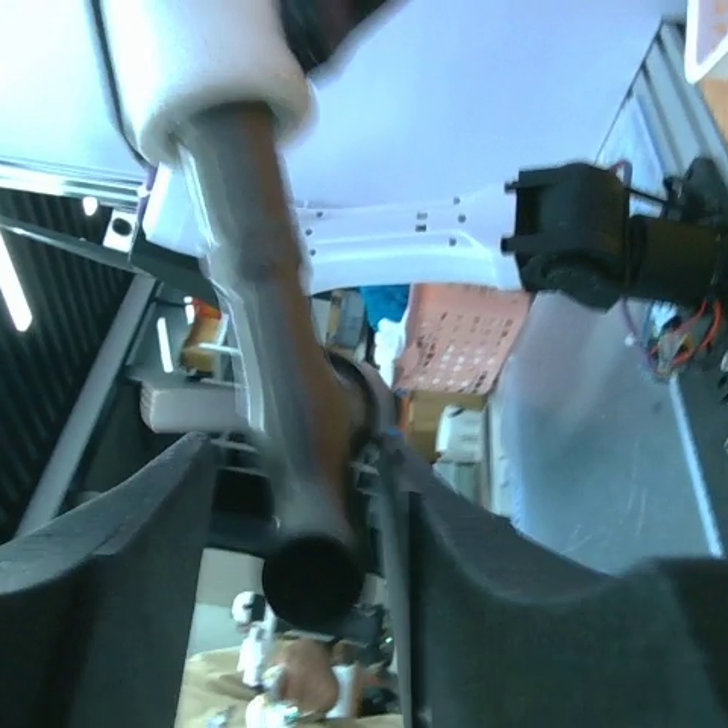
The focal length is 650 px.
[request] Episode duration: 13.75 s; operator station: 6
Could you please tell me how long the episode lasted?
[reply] The episode lasted 13.75 s.
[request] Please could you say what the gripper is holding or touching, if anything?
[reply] Apparently a shiny, grey-and-brown tube-like object
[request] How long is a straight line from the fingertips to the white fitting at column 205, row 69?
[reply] about 8.0 centimetres
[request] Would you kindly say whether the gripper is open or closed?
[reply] The gripper appears to be partly open, with its dark jaws apart around a long object.
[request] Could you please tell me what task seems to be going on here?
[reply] A robot seems to be handling a long tube-like object in a workshop-like space.
